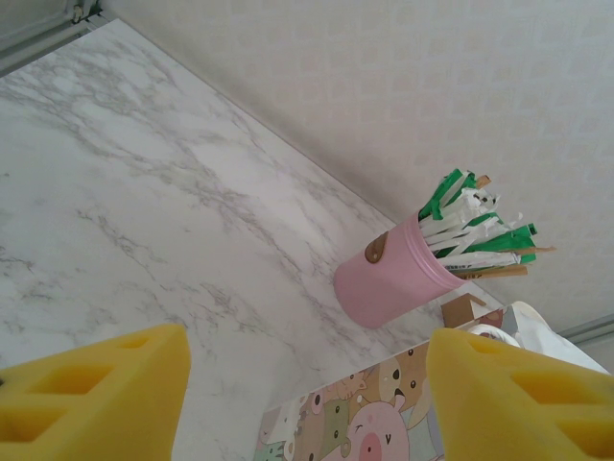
Operator: So how far away from us is point x=549, y=75 in this picture? Report lengths in centimetres. Leave out the unit.
Robot: 52
Operator: Check whether the distance from the camera to point x=461, y=60 exceeds 28 cm.
Robot: yes
Operator: In this image, which is closer: point x=589, y=203 or point x=307, y=349?
Robot: point x=307, y=349
Operator: What's the spatial distance between point x=549, y=75 and point x=524, y=212? Report lengths in centimetres. Leave out the unit.
Robot: 26
Operator: How far does point x=524, y=212 lie from the point of view of this shot? Report lengths in centimetres. Leave out the unit.
Robot: 69
